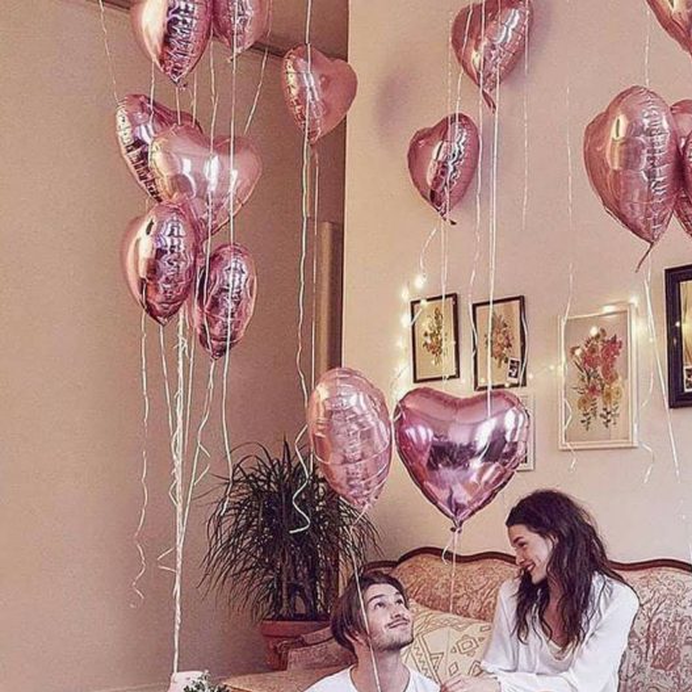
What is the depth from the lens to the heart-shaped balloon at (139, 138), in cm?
275.6
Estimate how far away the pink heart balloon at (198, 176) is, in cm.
264.3
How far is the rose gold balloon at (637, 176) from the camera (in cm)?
210.9
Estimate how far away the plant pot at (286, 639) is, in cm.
372.9
